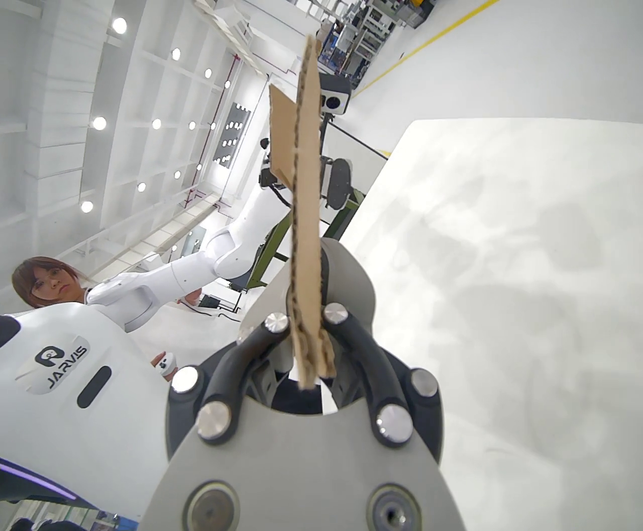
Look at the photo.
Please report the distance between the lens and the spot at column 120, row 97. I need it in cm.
377.4 centimeters

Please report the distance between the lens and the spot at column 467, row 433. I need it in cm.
21.6 centimeters

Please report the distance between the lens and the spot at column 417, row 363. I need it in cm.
31.1 centimeters

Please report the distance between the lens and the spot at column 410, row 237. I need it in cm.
43.5 centimeters

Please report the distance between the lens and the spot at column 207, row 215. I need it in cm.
635.9 centimeters

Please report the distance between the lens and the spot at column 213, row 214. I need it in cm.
637.3 centimeters

